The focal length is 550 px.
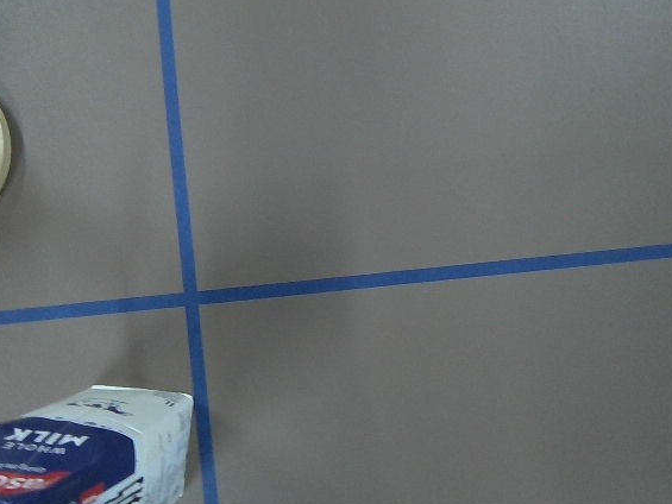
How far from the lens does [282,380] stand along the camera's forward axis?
1.302 ft

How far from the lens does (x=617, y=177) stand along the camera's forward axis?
40.7 cm

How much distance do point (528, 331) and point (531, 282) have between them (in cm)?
3.5

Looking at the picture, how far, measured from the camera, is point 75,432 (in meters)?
0.274

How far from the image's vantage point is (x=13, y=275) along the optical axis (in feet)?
1.321

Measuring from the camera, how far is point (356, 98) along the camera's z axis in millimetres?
411

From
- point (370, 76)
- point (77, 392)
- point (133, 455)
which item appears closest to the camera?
point (133, 455)

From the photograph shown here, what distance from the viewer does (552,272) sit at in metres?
0.402

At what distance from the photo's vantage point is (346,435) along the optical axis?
0.394 metres

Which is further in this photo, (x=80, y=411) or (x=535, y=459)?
(x=535, y=459)

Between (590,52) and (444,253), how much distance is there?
0.608ft

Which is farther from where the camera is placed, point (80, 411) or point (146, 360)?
point (146, 360)

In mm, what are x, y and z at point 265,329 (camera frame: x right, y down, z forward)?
(-51, 56, 399)

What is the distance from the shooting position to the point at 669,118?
41.0 cm

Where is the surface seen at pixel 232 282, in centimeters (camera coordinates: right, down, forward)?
(-7.5, 2.2, 40.2)

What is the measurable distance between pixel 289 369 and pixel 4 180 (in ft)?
0.814

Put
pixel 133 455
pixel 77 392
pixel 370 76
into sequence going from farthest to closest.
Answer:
pixel 370 76 > pixel 77 392 > pixel 133 455

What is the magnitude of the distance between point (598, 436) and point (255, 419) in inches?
9.73

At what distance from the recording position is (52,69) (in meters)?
0.412

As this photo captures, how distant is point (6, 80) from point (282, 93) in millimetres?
205

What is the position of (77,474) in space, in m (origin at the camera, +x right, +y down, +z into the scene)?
(-0.112, 0.097, 0.238)

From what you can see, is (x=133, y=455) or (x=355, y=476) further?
(x=355, y=476)

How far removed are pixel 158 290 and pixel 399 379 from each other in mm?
186
